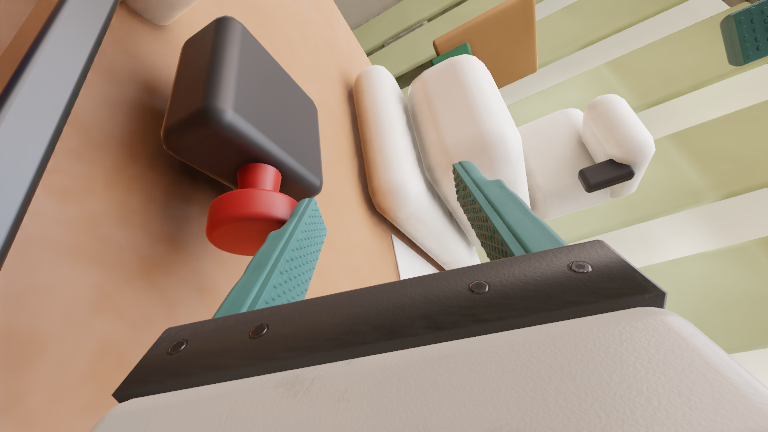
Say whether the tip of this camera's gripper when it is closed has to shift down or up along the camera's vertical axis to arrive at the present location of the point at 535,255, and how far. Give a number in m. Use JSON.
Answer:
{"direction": "down", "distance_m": 0.019}

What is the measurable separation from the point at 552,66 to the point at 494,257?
8.915 feet

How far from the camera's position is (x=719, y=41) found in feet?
5.48

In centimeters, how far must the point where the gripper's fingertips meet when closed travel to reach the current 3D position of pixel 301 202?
4.9

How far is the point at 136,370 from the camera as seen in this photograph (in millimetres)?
71

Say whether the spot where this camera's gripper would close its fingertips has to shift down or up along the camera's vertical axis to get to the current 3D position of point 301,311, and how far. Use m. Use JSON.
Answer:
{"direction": "down", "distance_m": 0.033}

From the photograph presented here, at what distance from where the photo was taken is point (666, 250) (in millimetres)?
1612

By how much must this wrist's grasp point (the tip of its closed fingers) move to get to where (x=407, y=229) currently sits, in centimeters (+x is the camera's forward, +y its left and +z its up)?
(38.5, -4.1, -3.4)

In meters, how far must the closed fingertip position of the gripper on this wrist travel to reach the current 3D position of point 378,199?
0.31

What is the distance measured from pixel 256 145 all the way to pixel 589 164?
769 mm

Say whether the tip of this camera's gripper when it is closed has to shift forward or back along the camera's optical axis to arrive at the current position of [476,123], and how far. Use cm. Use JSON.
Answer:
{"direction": "forward", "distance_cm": 31.7}

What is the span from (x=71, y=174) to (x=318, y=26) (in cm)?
55.7

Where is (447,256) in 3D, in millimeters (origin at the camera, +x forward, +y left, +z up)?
(722, -145, -92)

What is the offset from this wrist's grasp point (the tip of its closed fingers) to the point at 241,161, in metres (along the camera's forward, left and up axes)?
(0.001, 0.086, 0.022)

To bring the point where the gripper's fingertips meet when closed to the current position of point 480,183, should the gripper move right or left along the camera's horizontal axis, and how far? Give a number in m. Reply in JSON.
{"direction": "right", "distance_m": 0.041}

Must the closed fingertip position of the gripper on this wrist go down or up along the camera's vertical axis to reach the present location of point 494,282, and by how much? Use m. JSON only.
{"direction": "down", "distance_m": 0.024}

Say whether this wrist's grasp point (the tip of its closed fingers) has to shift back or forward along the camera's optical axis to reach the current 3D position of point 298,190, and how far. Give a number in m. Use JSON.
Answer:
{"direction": "forward", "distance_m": 0.035}

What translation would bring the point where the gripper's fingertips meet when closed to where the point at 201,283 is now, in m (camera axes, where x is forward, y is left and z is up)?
(0.015, 0.117, -0.053)

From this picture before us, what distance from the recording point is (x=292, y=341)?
0.220ft

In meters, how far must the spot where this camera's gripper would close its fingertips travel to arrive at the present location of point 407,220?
0.35
